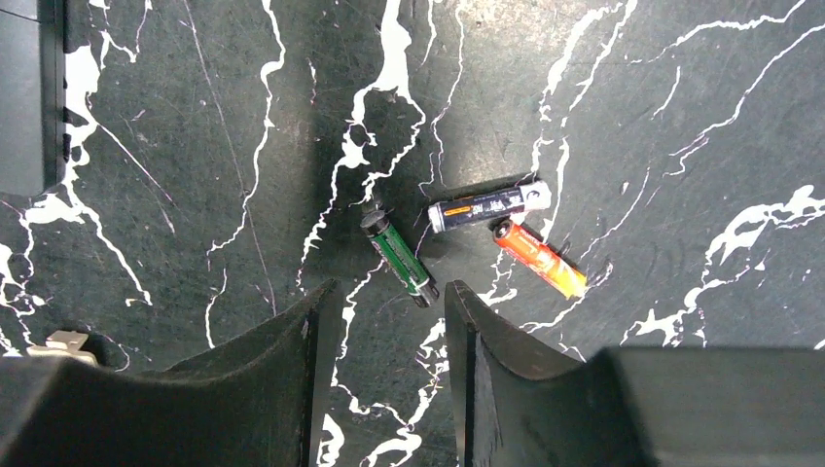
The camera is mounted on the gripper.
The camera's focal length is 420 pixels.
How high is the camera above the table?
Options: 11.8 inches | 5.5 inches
5.5 inches
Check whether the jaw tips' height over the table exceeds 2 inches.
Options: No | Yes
No
